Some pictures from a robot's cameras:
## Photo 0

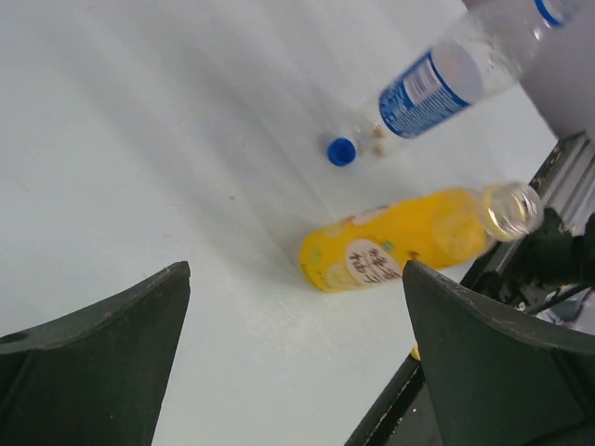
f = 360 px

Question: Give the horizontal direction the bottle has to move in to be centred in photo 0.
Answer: Left

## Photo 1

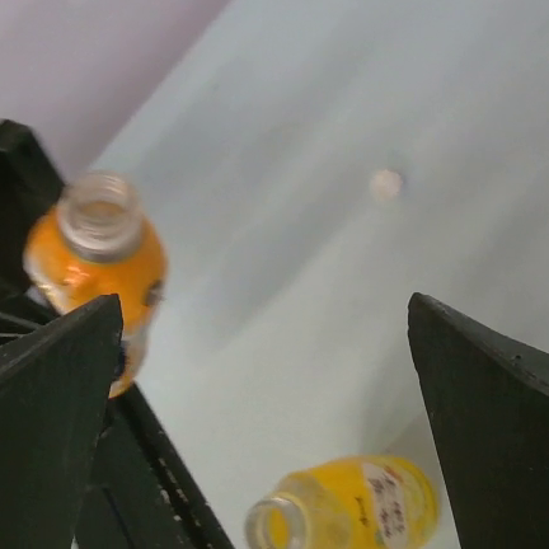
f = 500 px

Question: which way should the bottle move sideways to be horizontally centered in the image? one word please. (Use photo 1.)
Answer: Right

